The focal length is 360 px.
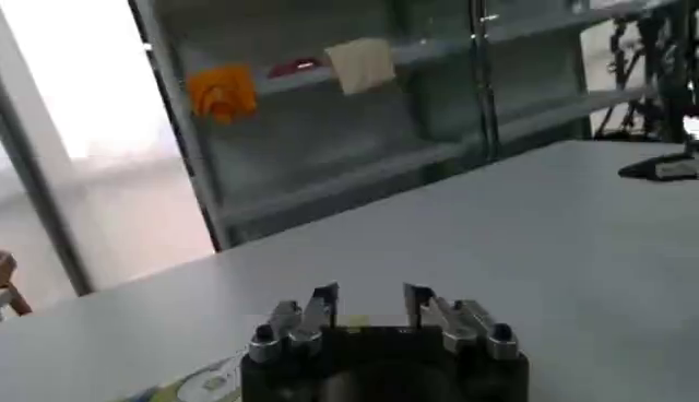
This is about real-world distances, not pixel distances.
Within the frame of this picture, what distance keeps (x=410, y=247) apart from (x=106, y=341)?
37.6 cm

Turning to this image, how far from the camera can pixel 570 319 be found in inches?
10.88

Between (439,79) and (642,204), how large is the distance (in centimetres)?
119.6

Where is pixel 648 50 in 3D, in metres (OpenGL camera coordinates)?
(1.524, 0.792, -1.833)

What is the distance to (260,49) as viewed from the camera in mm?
1432

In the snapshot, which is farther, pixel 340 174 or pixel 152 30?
pixel 340 174

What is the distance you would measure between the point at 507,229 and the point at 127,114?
1.595 meters

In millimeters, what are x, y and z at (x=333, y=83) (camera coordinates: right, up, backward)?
(-72, 512, -1513)

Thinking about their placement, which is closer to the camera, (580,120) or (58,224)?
(58,224)

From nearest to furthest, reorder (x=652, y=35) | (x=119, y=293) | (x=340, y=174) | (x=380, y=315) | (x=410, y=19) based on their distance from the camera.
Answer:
1. (x=380, y=315)
2. (x=119, y=293)
3. (x=340, y=174)
4. (x=410, y=19)
5. (x=652, y=35)

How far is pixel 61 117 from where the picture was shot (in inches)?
57.23

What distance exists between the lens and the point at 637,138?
5.153 ft

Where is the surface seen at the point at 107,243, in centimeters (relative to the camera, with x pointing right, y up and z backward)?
(-108.3, -16.7, -159.3)

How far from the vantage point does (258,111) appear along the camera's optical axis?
1.450m

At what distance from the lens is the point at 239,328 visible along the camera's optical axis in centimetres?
37.6

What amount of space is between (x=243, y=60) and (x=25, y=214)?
1.123 meters

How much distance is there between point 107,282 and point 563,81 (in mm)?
2446

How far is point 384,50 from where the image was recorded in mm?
1186

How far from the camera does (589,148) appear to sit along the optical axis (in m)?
0.709

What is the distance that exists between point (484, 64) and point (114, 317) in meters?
1.190

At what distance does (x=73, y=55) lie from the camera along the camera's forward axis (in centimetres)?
141.1

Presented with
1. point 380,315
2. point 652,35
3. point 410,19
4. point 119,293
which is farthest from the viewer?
point 652,35

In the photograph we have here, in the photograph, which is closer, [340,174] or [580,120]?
[340,174]
